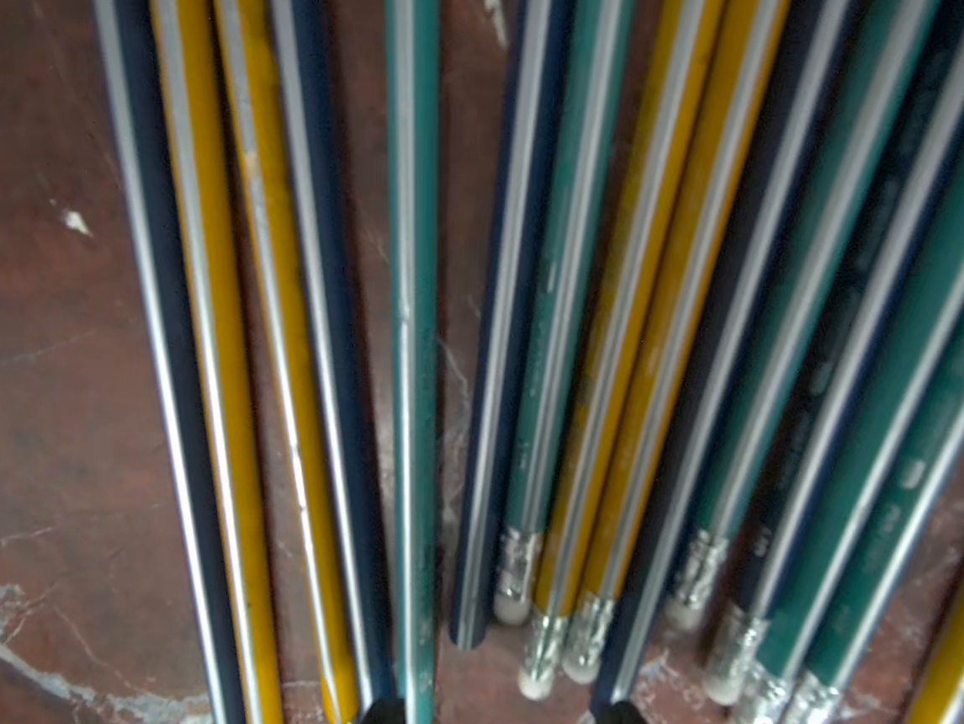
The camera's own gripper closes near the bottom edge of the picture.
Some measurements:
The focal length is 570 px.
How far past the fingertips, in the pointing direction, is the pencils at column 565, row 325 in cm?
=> 1.8 centimeters
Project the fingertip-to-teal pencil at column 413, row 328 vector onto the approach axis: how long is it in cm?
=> 2.1 centimeters
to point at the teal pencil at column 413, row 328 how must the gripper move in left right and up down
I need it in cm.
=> 1.4 centimeters left and 5.7 centimeters up
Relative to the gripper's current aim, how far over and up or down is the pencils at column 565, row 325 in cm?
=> 0.9 centimeters right and 5.9 centimeters up
